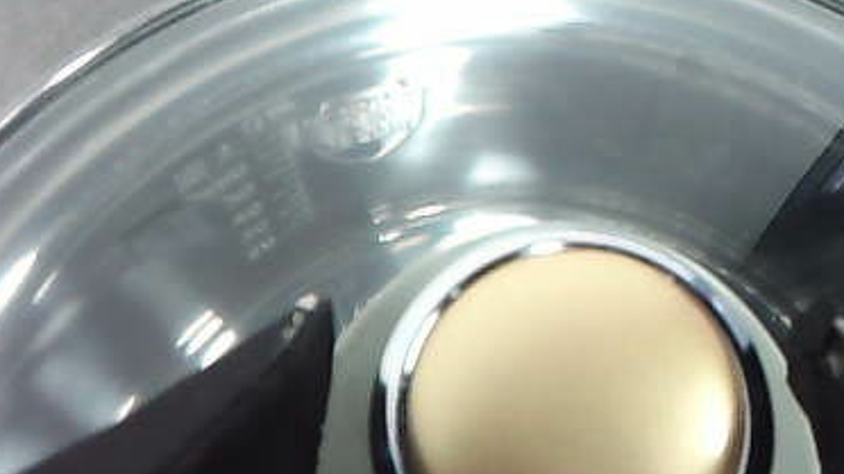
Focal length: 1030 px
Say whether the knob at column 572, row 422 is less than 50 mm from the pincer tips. Yes.
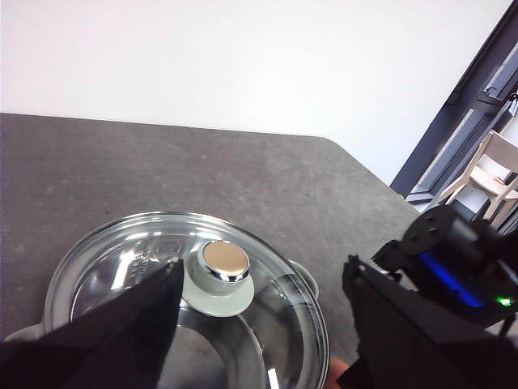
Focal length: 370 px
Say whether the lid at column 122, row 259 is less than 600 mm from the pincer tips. Yes.
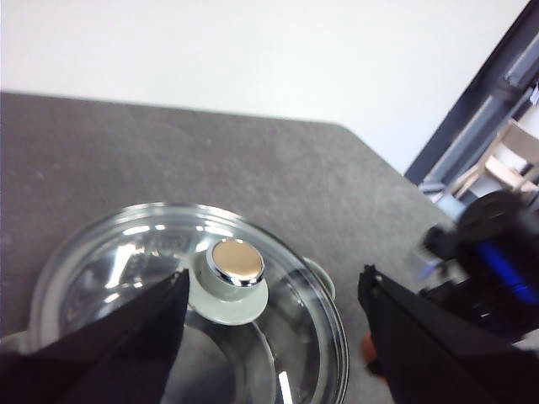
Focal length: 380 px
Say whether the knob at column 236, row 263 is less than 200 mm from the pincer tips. Yes.
